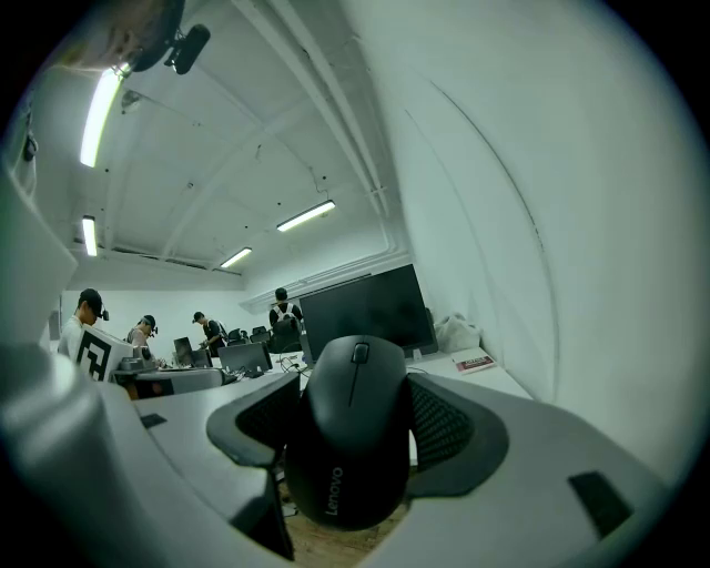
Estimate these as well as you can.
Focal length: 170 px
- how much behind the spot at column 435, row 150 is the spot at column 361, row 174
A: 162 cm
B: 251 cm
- A
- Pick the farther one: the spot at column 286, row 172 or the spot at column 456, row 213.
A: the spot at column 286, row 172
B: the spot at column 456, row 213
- A
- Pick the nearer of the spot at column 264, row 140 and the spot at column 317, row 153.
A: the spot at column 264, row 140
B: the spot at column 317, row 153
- A
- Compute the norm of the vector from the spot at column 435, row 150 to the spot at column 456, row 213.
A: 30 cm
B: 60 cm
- A
